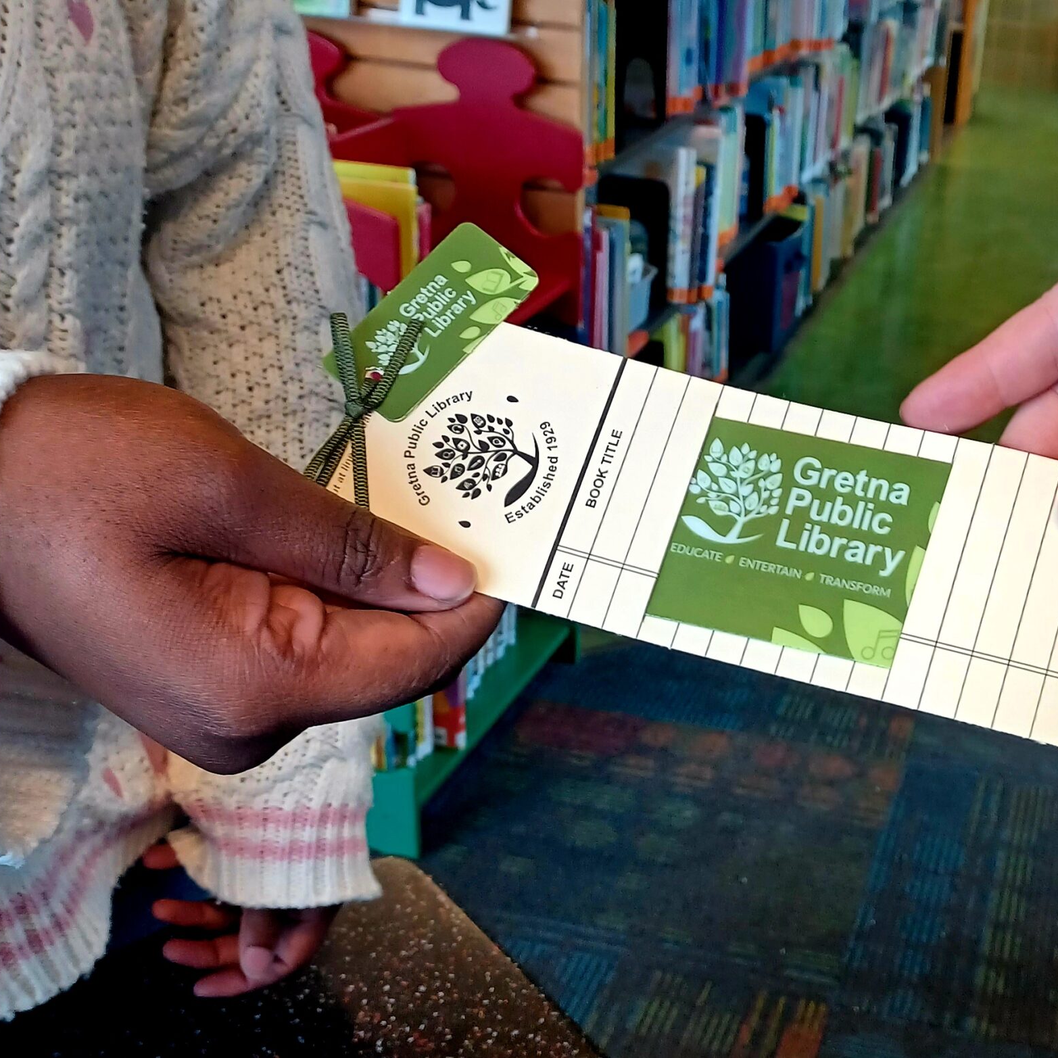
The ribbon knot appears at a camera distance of 36 cm.
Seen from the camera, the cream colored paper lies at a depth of 36 cm.
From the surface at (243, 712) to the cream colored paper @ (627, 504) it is 9 cm.
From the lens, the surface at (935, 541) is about 36 cm away.
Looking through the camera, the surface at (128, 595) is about 31 cm away.
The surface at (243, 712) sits 32 cm from the camera.
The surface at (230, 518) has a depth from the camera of 32 cm.
